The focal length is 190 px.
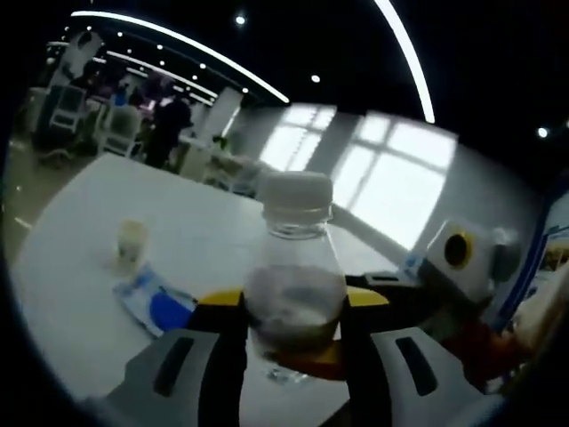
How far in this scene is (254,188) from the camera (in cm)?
282.0

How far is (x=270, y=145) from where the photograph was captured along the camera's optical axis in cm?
453.9

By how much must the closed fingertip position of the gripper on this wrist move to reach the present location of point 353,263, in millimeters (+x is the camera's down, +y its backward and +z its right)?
(287, -953, 372)

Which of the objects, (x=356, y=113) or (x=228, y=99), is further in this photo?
(x=228, y=99)

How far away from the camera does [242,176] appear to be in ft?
8.801

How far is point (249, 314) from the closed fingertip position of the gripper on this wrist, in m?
0.044

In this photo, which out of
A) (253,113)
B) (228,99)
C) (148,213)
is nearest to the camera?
(148,213)

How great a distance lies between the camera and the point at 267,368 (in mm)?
238

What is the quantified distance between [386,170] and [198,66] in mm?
5435

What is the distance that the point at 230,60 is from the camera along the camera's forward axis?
283.9 centimetres

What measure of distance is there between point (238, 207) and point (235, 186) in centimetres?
176.7

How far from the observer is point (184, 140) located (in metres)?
2.638

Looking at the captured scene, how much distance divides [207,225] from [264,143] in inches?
176.40

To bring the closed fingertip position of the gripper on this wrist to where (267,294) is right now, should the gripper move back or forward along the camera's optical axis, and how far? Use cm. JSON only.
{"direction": "back", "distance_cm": 4.5}

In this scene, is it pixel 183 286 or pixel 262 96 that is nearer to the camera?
pixel 183 286

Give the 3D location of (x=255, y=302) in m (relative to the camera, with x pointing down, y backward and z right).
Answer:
(0.046, -0.082, -0.018)

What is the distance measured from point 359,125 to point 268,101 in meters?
3.335

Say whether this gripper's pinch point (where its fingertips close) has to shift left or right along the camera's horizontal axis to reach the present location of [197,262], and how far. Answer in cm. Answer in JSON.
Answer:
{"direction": "left", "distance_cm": 23.8}

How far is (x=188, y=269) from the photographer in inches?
14.89

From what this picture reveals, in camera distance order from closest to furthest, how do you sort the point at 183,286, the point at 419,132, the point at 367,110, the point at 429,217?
the point at 183,286 → the point at 429,217 → the point at 419,132 → the point at 367,110

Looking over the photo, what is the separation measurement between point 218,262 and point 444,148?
2876 mm

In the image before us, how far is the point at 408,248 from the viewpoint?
6.736 feet

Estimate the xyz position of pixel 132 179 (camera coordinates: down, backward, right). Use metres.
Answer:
(-0.121, -0.570, -0.664)

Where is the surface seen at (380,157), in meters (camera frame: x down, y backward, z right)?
(-0.767, -2.591, 1.329)

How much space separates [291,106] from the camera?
4.420 meters

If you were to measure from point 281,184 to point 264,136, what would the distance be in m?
5.175
